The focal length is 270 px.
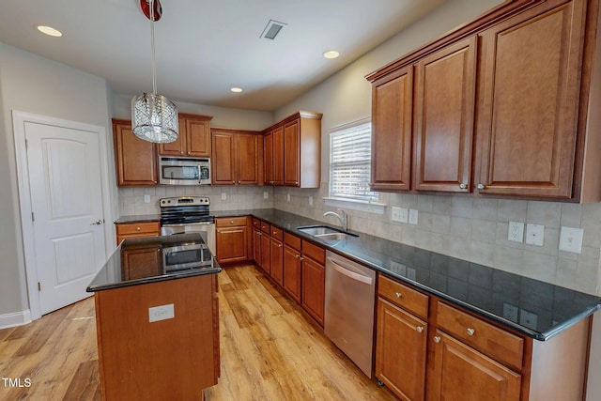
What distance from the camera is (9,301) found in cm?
273

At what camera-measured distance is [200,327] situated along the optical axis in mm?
1666

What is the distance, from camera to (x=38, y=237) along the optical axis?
2.91 metres

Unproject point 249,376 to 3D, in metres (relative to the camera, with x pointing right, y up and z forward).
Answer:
(-0.39, -1.32, 2.03)

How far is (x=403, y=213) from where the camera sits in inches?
91.3

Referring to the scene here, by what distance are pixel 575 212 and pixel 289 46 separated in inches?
97.1

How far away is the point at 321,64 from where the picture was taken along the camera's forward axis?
2.98 meters

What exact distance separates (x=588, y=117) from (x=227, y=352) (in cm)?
271

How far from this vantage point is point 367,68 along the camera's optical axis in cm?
270

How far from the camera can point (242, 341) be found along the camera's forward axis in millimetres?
2449

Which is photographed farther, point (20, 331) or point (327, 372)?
point (20, 331)

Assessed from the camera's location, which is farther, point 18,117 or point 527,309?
point 18,117

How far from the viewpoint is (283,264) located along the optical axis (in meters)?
3.29

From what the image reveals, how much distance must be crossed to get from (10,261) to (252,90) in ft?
11.0

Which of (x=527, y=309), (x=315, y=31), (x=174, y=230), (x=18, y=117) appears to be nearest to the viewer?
(x=527, y=309)

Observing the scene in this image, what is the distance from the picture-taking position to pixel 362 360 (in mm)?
1955

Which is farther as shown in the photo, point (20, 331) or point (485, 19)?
point (20, 331)

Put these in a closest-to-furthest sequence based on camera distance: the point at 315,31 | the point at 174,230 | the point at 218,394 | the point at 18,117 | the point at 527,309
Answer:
the point at 527,309 → the point at 218,394 → the point at 315,31 → the point at 18,117 → the point at 174,230

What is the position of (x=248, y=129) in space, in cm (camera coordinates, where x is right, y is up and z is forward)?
(-98, 135, 506)

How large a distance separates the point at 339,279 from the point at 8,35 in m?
3.66

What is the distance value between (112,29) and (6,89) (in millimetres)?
1374

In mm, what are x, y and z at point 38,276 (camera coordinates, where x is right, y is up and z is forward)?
(-2837, -825, 2914)

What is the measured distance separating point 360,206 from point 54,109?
3548 mm
